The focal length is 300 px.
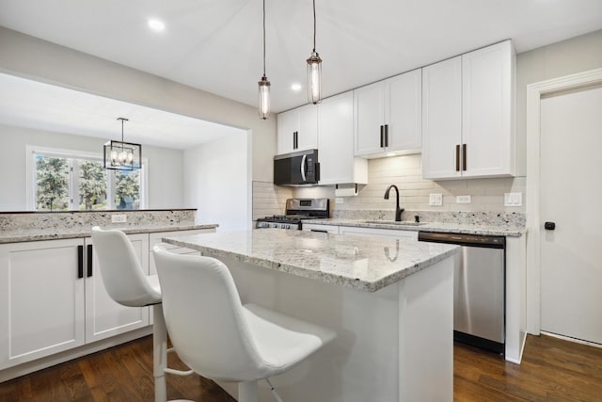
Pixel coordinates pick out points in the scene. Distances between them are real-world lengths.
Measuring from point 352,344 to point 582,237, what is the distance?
7.75 ft

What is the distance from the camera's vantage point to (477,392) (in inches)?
68.4

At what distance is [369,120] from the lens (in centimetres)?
323

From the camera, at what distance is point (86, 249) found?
84.7 inches

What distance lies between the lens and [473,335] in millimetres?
2236

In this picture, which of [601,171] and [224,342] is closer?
[224,342]

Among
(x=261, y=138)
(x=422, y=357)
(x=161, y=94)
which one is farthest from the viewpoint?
(x=261, y=138)

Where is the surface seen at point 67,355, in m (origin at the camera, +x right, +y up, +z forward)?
(-1.69, -1.11, 2.14)

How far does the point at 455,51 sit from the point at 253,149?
98.2 inches

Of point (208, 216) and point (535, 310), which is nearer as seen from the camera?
point (535, 310)

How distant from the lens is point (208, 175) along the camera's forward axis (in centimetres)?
622

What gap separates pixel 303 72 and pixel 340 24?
853 millimetres

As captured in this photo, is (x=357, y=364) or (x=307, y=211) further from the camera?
(x=307, y=211)

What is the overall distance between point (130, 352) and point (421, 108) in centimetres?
324

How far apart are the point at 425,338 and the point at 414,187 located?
234 centimetres

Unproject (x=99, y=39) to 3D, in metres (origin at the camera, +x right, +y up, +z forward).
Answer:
(-1.58, 1.27, 2.32)

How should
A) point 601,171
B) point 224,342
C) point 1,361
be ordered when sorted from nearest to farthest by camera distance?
point 224,342
point 1,361
point 601,171

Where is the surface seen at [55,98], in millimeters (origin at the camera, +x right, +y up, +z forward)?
(-2991, 1252, 3621)

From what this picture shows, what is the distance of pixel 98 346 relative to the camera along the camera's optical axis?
227cm

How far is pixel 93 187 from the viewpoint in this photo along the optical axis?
5879mm

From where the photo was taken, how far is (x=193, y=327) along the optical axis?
832 mm

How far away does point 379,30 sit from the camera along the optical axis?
224 centimetres

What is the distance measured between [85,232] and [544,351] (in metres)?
3.51
